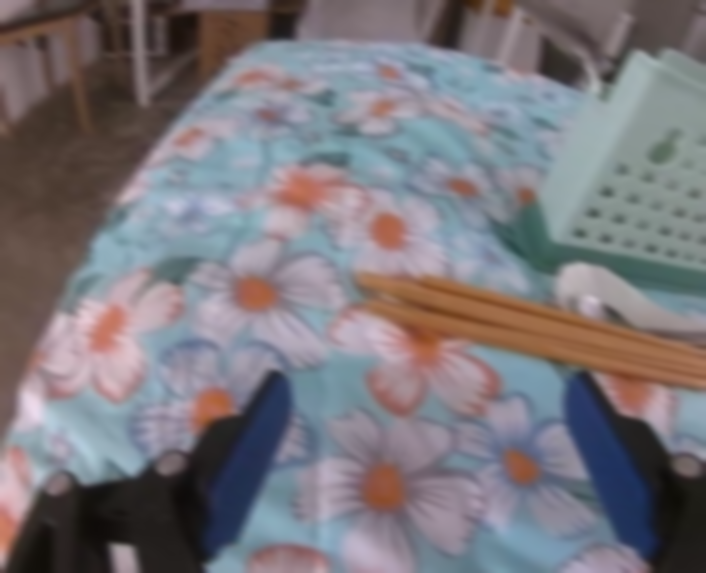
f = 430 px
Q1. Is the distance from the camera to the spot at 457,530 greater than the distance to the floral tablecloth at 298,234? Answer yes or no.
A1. No

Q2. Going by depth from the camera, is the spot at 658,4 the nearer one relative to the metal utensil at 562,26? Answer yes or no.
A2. No

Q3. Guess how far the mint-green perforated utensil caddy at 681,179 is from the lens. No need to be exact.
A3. That's 166 millimetres.

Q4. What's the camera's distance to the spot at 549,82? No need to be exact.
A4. Maybe 371 millimetres.

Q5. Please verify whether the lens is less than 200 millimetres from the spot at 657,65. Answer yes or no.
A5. Yes

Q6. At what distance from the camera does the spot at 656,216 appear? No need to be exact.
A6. Approximately 189 millimetres.

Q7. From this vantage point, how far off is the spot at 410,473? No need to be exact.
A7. It's 141 millimetres away.

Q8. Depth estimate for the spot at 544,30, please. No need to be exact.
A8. 165 millimetres or so.

